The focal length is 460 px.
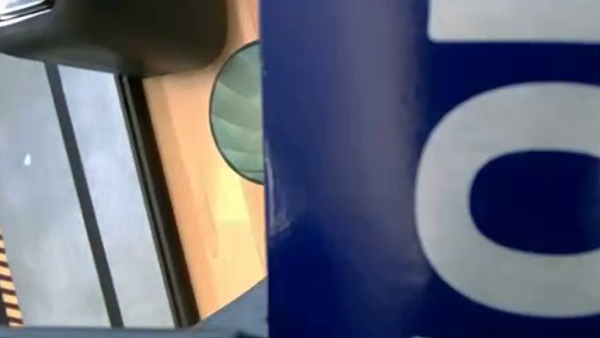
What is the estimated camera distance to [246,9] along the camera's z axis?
46.6 centimetres

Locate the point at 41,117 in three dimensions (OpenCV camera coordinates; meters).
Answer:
(-1.038, -0.213, 1.968)

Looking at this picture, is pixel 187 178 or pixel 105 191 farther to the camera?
pixel 105 191

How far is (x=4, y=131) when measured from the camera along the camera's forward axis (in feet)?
6.843

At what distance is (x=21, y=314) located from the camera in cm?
213.7

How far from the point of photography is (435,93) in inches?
1.92

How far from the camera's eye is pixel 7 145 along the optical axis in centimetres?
208.8

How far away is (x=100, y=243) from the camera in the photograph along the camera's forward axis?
1879mm

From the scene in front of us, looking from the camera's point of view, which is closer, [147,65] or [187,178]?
[147,65]

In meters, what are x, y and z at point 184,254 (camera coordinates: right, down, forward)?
(-0.127, 0.095, 0.530)

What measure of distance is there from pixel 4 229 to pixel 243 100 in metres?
2.231

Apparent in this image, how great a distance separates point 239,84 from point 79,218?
181.8cm

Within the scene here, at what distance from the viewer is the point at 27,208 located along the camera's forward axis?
2.057m

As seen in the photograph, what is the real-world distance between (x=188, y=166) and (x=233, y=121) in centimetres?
21.9

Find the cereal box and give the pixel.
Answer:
[474,152]

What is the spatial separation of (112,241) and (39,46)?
62.14 inches

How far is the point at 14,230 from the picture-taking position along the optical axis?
211.1 cm

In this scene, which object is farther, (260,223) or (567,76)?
(260,223)
